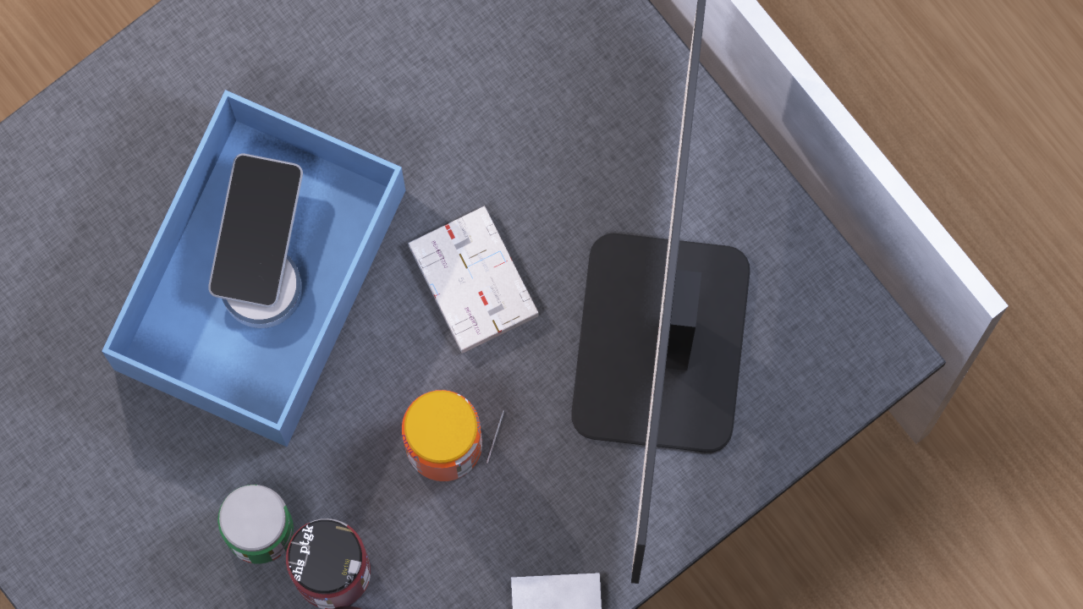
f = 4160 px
Find the depth of the jar near column 442, row 435. Answer in centimetres. A rough figure will do. Spell it out.
Four hundred twenty-two centimetres.
Range to the phone near column 255, row 230 (centimetres)? A rough figure will do. Spell it out.
Four hundred thirty-three centimetres.
What's the camera's distance to the spot at column 465, row 457 (centimetres)? A rough figure will do. Spell it out.
Four hundred twenty-four centimetres.
Give me the range from the camera to the monitor near column 634, row 332. Answer in centimetres. A rough figure will do. Spell it out.
Four hundred thirty-six centimetres.
